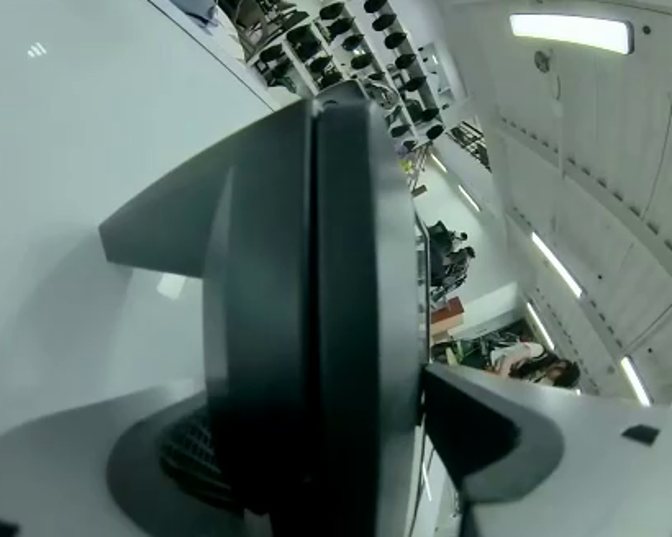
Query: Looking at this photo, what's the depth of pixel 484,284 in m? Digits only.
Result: 5.18
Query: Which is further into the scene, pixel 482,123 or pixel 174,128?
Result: pixel 482,123
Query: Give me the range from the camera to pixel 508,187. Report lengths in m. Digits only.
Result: 3.88
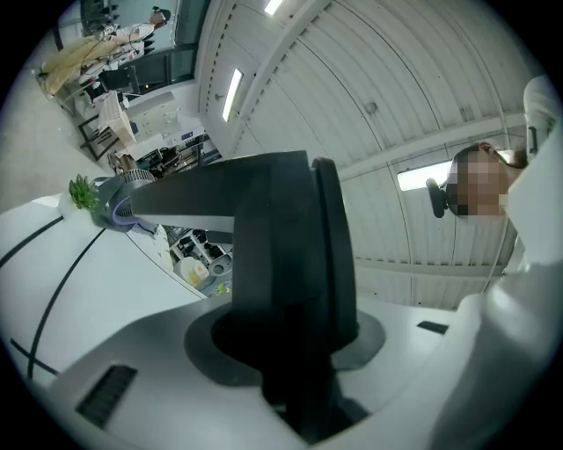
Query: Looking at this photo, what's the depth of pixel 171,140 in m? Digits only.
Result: 3.04
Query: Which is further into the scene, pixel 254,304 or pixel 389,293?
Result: pixel 389,293
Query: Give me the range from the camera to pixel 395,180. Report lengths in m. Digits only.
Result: 1.29
